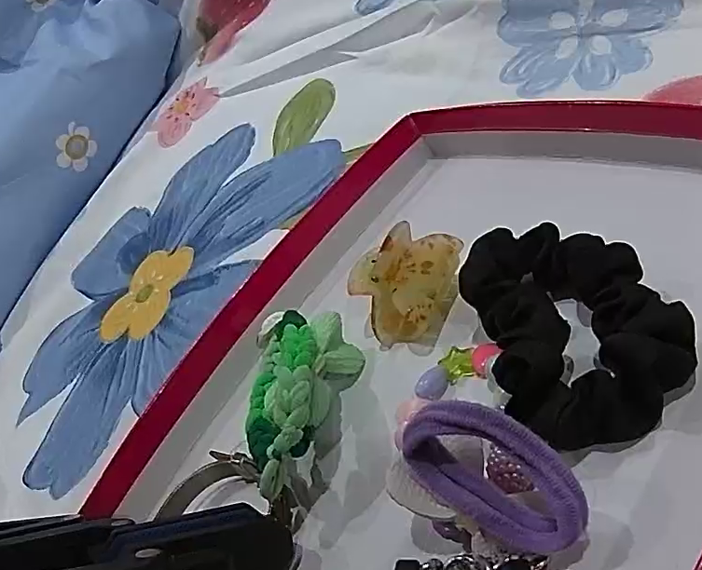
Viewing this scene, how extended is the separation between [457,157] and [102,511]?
0.235m

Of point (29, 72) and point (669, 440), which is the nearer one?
point (669, 440)

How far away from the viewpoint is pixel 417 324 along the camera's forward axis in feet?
0.666

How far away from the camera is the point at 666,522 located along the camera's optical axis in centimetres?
11.2

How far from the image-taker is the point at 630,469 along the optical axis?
5.01 inches

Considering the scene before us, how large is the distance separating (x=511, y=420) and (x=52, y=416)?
1.050ft

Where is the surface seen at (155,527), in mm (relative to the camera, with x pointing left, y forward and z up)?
(62, 157, -69)

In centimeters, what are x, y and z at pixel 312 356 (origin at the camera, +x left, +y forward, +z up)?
(1.3, 19.4, -2.4)

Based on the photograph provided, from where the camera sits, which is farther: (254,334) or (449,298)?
(254,334)

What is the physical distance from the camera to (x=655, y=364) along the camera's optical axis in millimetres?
127

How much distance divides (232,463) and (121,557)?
0.077m

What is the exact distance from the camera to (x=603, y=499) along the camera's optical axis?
126mm

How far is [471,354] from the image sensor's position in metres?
0.185

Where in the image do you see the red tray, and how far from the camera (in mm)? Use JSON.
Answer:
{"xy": [629, 120], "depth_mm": 204}

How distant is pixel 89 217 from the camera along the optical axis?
0.516 meters

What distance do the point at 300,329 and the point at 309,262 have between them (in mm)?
71

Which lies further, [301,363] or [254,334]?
[254,334]

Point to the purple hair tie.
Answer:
(499,486)

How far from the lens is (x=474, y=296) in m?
0.180
